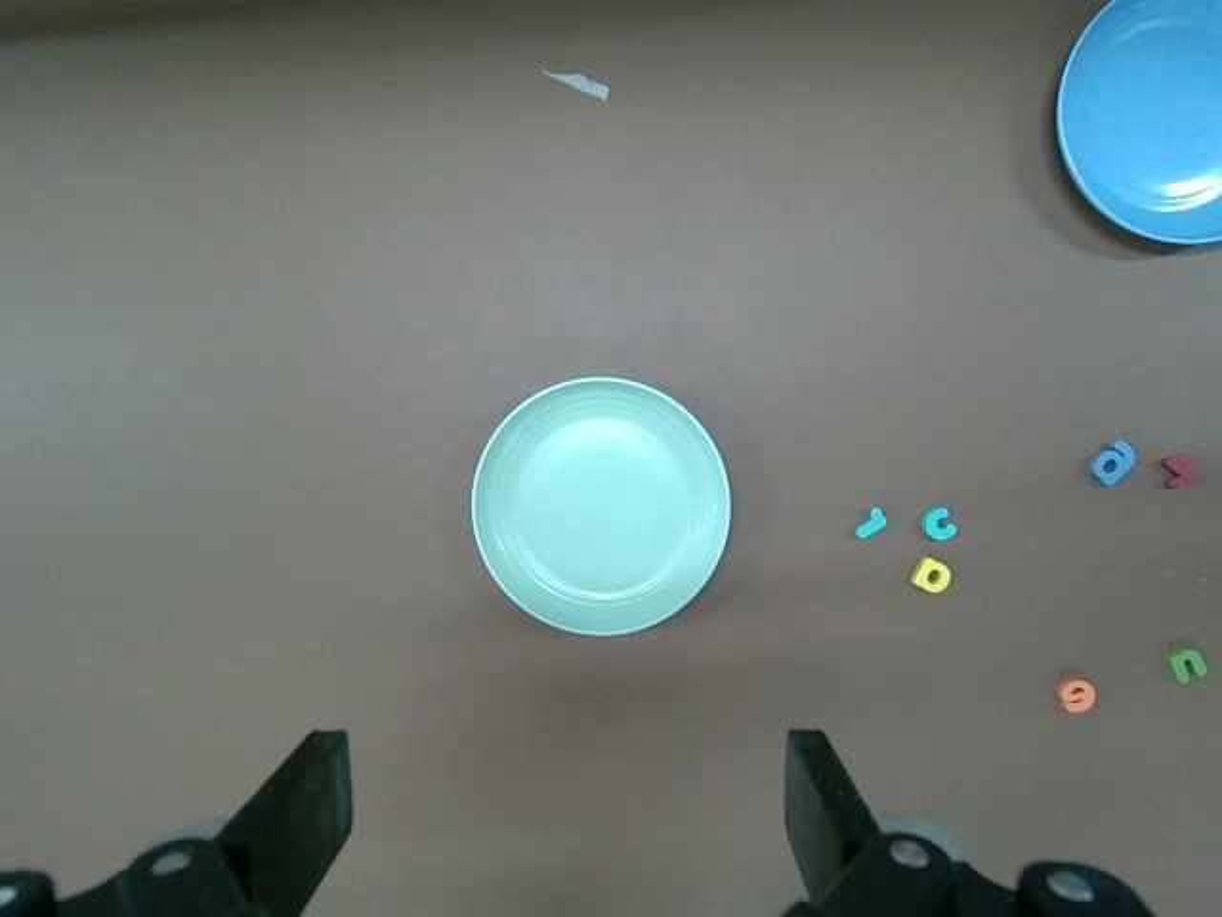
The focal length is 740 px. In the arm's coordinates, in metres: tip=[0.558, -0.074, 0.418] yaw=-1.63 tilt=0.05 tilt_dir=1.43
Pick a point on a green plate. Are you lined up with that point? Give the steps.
Green plate: pixel (602, 509)
Where the gripper would land: (628, 501)
Error right in the image ≈ -0.021 m
Error up in the image ≈ -0.006 m
Image right, in the arm's axes = (cos(yaw), sin(yaw)) = (cos(-1.63), sin(-1.63)) = (-0.059, -0.998)
Image up, in the arm's axes = (-sin(yaw), cos(yaw)) = (0.998, -0.059)
Move = error right × image right + error up × image up = -0.021 × (-0.059, -0.998) + (-0.006) × (0.998, -0.059) = (-0.005, 0.021) m
New position = tip + move = (0.558, -0.074) + (-0.005, 0.021) = (0.553, -0.053) m
Length of the move = √((-0.005)² + 0.021²) = 0.022 m
Lined up (within 0.02 m)? 0.022 ≥ 0.02, so no
